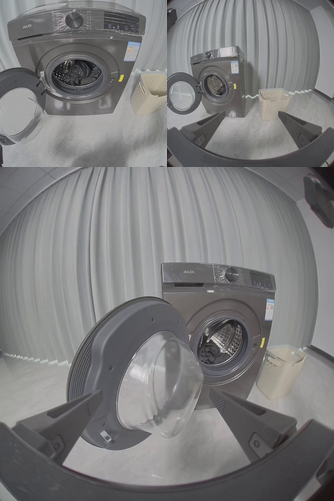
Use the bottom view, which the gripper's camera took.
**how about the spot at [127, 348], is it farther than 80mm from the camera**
yes

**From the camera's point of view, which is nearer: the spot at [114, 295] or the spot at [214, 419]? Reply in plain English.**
Comparing the spot at [114, 295] with the spot at [214, 419], the nearer to the camera is the spot at [214, 419].

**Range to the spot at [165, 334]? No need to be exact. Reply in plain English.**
The range from the camera to the spot at [165, 334] is 281mm.

